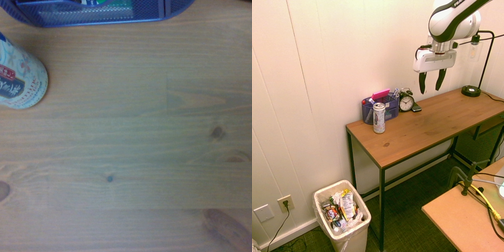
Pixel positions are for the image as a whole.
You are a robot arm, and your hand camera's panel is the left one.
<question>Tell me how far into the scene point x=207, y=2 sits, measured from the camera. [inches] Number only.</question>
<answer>14.9</answer>
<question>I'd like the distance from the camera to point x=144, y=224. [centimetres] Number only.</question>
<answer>36.3</answer>
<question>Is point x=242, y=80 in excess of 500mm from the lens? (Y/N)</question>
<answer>N</answer>
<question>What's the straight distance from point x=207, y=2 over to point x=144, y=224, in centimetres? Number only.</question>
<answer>22.7</answer>
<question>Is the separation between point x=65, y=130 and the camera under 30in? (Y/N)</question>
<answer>Y</answer>
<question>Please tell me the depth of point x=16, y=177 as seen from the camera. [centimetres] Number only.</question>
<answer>38.1</answer>
